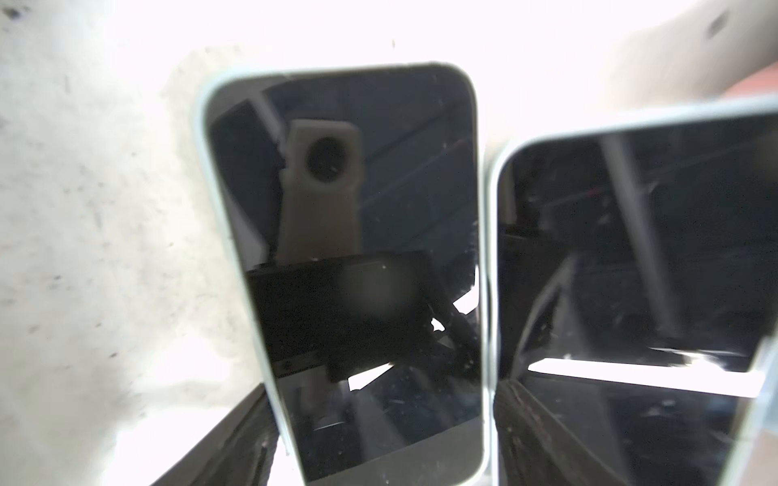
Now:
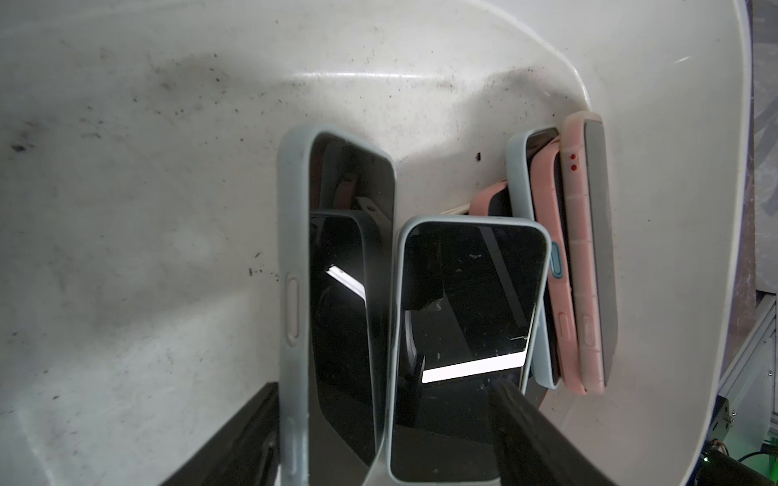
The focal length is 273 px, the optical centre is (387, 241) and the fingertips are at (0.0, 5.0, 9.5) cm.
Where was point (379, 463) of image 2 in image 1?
[482, 477]
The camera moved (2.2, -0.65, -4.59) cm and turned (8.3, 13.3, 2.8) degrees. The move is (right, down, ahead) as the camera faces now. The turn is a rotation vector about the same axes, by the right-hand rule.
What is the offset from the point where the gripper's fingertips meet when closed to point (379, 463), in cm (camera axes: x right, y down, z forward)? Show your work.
In image 1: (482, 477)
Lens distortion: small
Without the rotation = (482, 477) rotated by (-8.3, -13.3, -2.8) degrees = (437, 534)
Parallax in y = 534 − 463 = 71 px
Pixels from centre = 534 − 241 = 293 px
Depth = (focal length × move down − pixels from centre × move ahead) ÷ parallax = (273 × (-0.65) − 293 × (-4.59)) ÷ 71 = (-177.45 − (-1344.87)) ÷ 71 = 1167.42 ÷ 71 = 16.4 cm
Right of the camera ≈ -0.5 cm
Down from the camera ≈ 12.5 cm
Offset = (right, down, depth) − fingertips = (-0.5, 12.5, 16.4) − (0.0, 5.0, 9.5) = (-0.5, 7.5, 6.9) cm
Between the fingers? no
